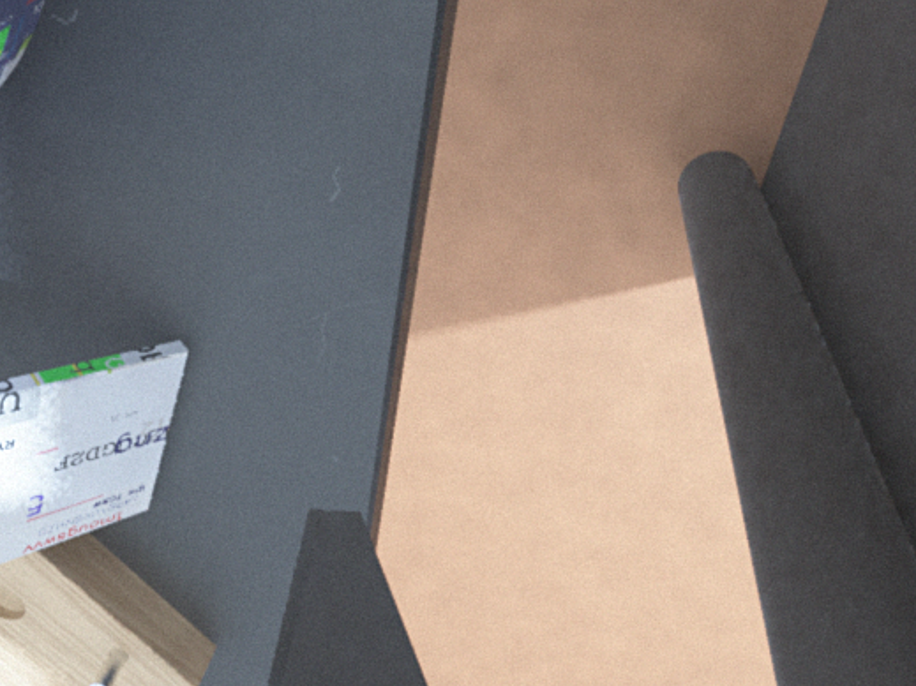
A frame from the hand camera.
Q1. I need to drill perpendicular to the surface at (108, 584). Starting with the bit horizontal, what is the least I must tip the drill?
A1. 0 deg

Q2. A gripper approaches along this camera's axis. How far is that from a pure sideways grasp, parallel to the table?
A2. 57 deg

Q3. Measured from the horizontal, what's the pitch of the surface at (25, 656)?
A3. 0 deg

